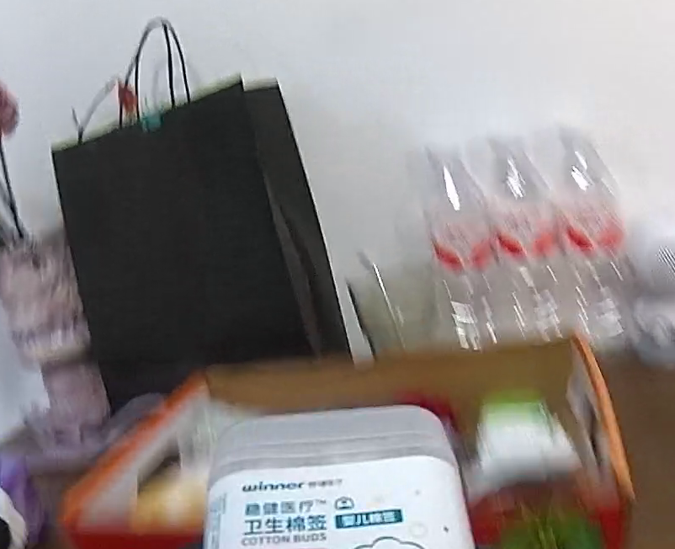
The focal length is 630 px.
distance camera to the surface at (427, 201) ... 61.3 cm
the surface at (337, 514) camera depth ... 11.7 cm
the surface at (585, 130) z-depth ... 55.1 cm
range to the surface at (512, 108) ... 58.9 cm
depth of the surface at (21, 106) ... 74.7 cm
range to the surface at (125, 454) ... 42.3 cm
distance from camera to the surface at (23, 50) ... 72.8 cm
